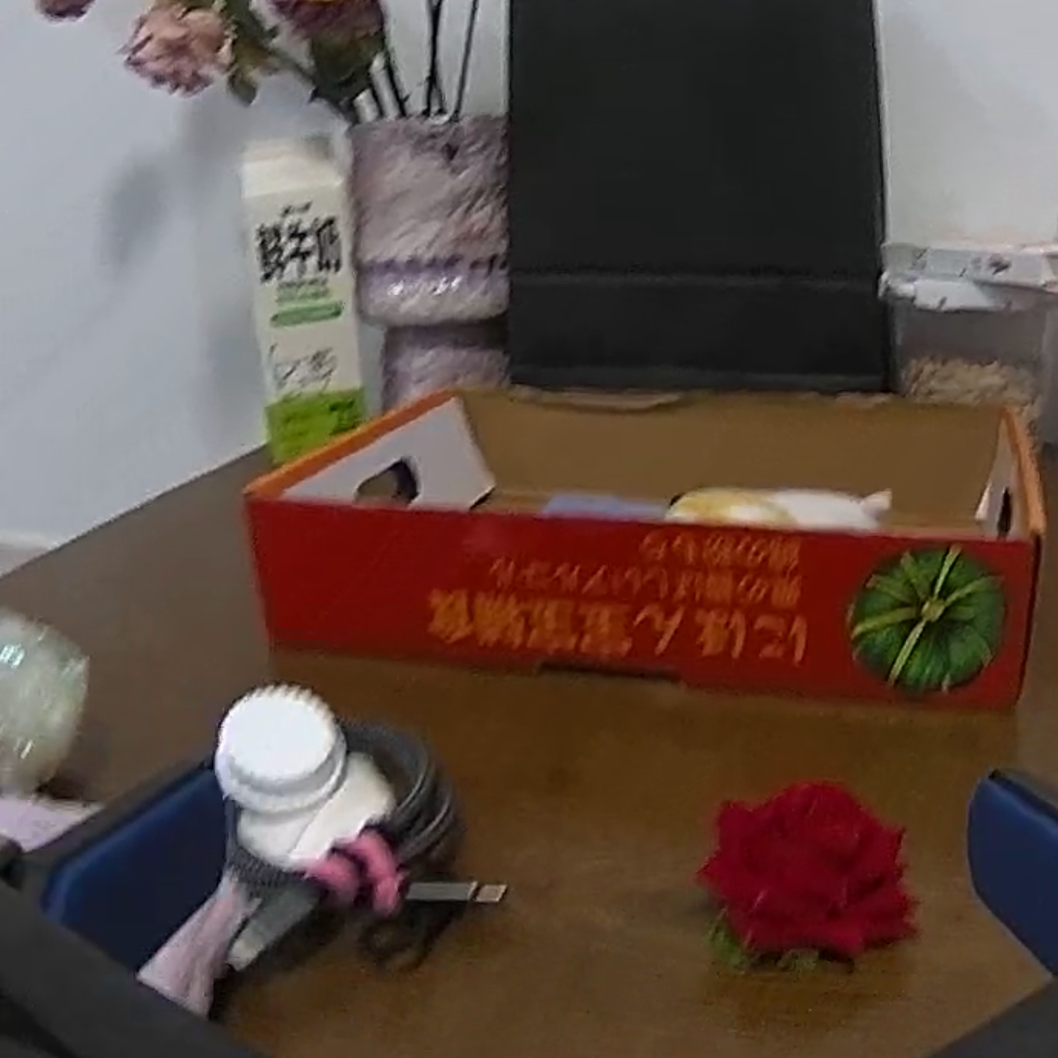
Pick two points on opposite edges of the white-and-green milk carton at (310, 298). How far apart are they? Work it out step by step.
Actual span ≈ 7.3 cm
Edges: (253, 305), (354, 294)
Apparent span = √((354 − 253)² + (305 − 294)²) = 102 px
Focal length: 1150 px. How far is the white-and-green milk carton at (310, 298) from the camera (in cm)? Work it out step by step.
Depth = focal length × actual span ÷ apparent span = 1150 × 7.3 ÷ 102 = 82.3 cm
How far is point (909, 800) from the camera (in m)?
0.360
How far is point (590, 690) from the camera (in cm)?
45.0
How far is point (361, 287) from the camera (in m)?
0.801
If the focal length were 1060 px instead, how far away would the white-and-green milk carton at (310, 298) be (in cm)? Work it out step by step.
Depth = focal length × actual span ÷ apparent span = 1060 × 7.3 ÷ 102 = 75.9 cm
